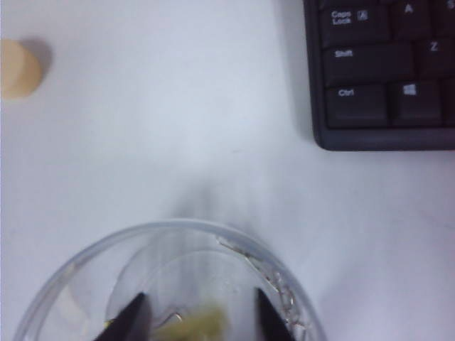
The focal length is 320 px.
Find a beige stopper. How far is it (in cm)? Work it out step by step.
Pixel: (18, 67)
Edges: (21, 44), (22, 96)
Apparent span = sqrt((22 - 21)^2 + (96 - 44)^2) = 52 px
Real span: about 3.1 cm
Distance = focal length * real span / apparent span = 320 * 3.1 / 52 = 19.1 cm
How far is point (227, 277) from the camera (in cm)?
15.9
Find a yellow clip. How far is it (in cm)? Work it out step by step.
Pixel: (204, 323)
Edges: (166, 322), (226, 322)
Apparent span = 226 - 166 = 60 px
Real span: about 2.8 cm
Distance = focal length * real span / apparent span = 320 * 2.8 / 60 = 14.9 cm
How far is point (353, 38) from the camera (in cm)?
14.9
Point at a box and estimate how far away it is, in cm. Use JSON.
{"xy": [63, 273], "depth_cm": 16.6}
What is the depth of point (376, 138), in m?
0.146
